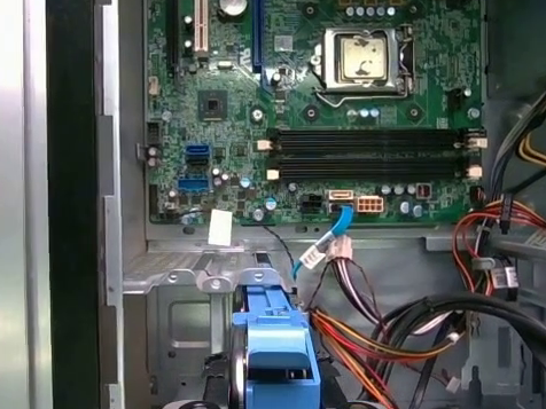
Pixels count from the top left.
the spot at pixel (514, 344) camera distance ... 299 mm
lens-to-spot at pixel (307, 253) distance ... 283 mm
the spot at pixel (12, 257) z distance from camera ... 339 mm
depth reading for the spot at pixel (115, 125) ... 178 mm
